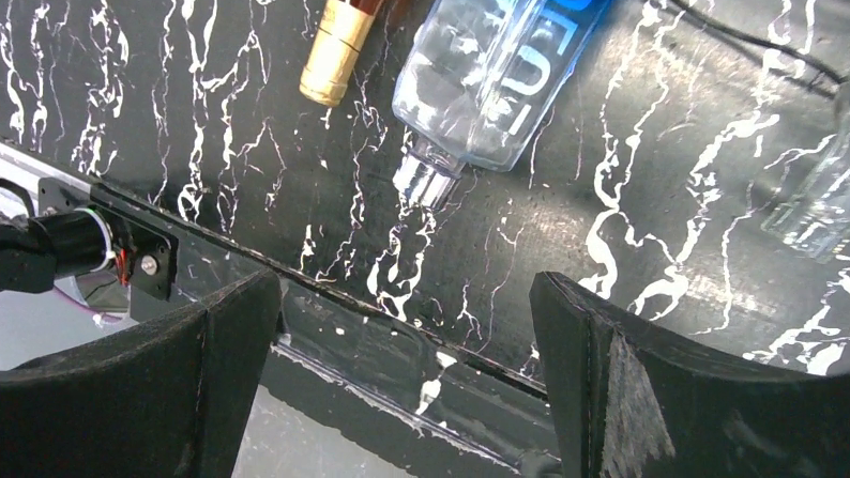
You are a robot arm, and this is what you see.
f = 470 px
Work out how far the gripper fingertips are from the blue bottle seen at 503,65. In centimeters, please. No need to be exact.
My estimate: 13 centimeters.
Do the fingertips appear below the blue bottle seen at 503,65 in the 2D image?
Yes.
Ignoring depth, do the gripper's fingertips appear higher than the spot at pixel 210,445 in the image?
Yes.
